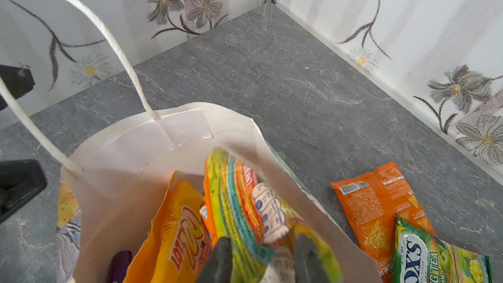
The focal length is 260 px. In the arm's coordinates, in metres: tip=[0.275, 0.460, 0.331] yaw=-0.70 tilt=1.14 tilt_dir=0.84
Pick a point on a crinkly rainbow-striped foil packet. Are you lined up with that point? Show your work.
Crinkly rainbow-striped foil packet: at (233, 201)
Going straight down, the gripper lands at: (256, 257)
Offset right in the image ≈ -0.009 m
Offset up in the image ≈ 0.022 m
Image right, in the arm's axes = (cos(yaw), sin(yaw)) = (cos(-0.70), sin(-0.70)) = (0.765, -0.644)
Image up, in the arm's axes = (-sin(yaw), cos(yaw)) = (0.644, 0.765)
Move = offset right × image right + offset up × image up = -0.009 × (0.765, -0.644) + 0.022 × (0.644, 0.765) = (0.007, 0.023) m
Goal = tip + move = (0.275, 0.460) + (0.007, 0.023) = (0.282, 0.483) m
Length of the move = √(0.007² + 0.023²) = 0.024 m
Lined up (within 0.02 m)? 0.024 ≥ 0.02, so no
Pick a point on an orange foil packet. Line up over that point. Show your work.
Orange foil packet: at (376, 209)
Going straight down, the gripper lands at: (256, 257)
Offset right in the image ≈ 0.206 m
Offset up in the image ≈ 0.111 m
Image right, in the arm's axes = (cos(yaw), sin(yaw)) = (cos(-0.70), sin(-0.70)) = (0.765, -0.644)
Image up, in the arm's axes = (-sin(yaw), cos(yaw)) = (0.644, 0.765)
Move = offset right × image right + offset up × image up = 0.206 × (0.765, -0.644) + 0.111 × (0.644, 0.765) = (0.229, -0.048) m
Goal = tip + move = (0.275, 0.460) + (0.229, -0.048) = (0.504, 0.412) m
Length of the move = √(0.229² + (-0.048)²) = 0.234 m
Already lined up (within 0.02 m)? 0.234 ≥ 0.02, so no
